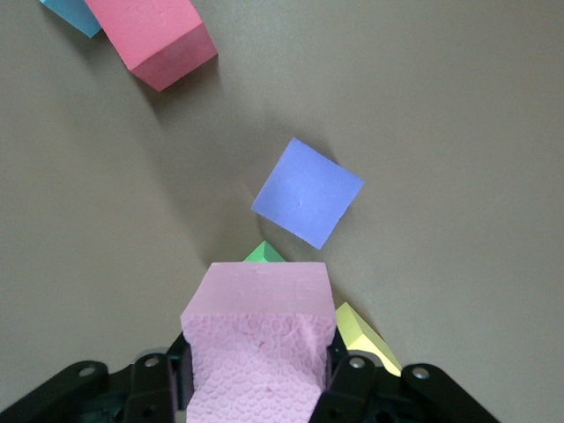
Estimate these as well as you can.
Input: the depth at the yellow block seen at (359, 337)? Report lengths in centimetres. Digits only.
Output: 26.4
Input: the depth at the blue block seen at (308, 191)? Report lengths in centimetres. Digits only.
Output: 24.5
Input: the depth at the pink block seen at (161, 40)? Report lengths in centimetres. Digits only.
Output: 22.6
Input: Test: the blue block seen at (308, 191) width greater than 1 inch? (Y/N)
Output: Y
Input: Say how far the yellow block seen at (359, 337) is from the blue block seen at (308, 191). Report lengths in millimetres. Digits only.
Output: 120
